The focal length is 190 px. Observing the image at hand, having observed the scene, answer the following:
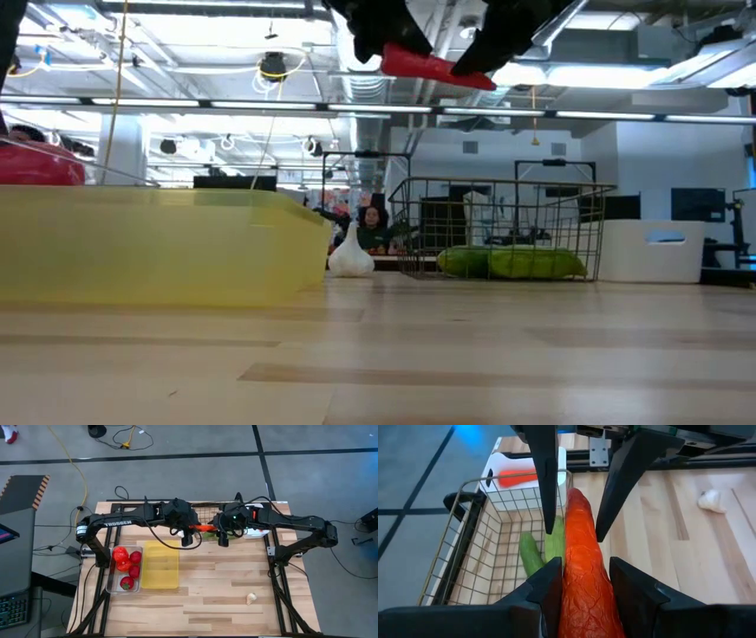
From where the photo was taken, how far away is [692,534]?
406mm

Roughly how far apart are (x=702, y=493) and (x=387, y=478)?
2761mm

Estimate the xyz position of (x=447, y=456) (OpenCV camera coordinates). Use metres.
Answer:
(-1.350, -0.852, 2.113)

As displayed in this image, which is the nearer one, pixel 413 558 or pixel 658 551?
pixel 658 551

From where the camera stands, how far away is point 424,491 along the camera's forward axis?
1844mm

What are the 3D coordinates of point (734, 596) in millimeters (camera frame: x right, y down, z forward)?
(294, 111, 336)

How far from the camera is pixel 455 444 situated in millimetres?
2239

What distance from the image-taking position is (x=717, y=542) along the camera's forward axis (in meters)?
0.391

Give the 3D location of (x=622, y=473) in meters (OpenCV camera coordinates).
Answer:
(0.034, -0.039, 0.124)

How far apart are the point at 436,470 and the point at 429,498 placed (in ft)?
1.349

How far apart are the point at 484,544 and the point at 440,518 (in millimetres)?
1507

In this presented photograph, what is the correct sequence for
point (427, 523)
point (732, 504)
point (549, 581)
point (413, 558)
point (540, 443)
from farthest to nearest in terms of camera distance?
1. point (427, 523)
2. point (413, 558)
3. point (732, 504)
4. point (540, 443)
5. point (549, 581)

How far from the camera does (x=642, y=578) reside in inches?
2.98

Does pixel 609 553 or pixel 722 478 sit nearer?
pixel 609 553

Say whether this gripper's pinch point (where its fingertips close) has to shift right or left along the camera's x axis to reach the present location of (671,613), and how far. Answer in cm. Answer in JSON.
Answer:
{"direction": "right", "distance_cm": 1.8}

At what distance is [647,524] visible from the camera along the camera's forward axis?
16.91 inches

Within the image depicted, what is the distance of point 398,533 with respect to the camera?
1595mm

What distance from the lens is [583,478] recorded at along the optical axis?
0.525m

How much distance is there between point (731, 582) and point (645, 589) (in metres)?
0.397

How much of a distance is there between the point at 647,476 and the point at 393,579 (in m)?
1.783

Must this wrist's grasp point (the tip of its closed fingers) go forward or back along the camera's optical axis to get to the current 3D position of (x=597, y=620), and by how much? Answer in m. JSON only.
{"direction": "back", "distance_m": 0.031}

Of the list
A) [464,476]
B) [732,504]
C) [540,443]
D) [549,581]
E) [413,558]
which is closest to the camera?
[549,581]

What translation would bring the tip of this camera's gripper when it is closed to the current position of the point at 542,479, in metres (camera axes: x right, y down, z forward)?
(-0.027, -0.055, 0.017)

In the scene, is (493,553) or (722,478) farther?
(722,478)

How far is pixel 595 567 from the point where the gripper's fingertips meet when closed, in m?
0.011

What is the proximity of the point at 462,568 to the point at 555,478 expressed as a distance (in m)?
0.382

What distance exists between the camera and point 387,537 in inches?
62.14
